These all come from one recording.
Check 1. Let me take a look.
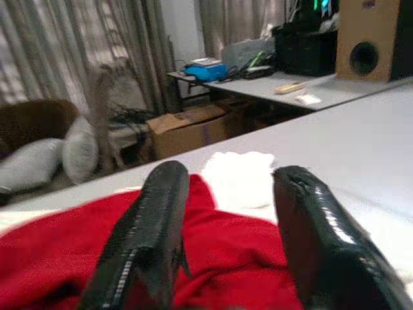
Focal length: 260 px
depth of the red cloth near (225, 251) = 19.0 centimetres
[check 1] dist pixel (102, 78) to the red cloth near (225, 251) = 110.2 centimetres
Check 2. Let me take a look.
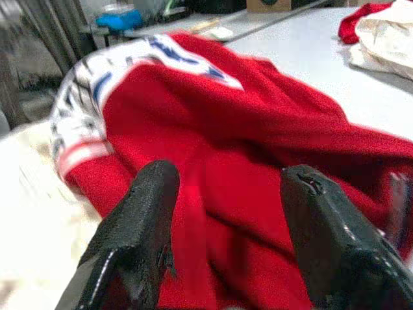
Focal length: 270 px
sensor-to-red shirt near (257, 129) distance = 14.6 centimetres
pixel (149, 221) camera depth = 6.5 centimetres
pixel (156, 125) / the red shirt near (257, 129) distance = 6.2 centimetres
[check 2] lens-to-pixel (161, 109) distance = 15.7 centimetres
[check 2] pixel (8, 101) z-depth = 104.3 centimetres
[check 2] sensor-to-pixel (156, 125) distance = 16.2 centimetres
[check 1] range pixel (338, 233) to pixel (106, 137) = 125.7 centimetres
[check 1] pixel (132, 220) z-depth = 6.5 centimetres
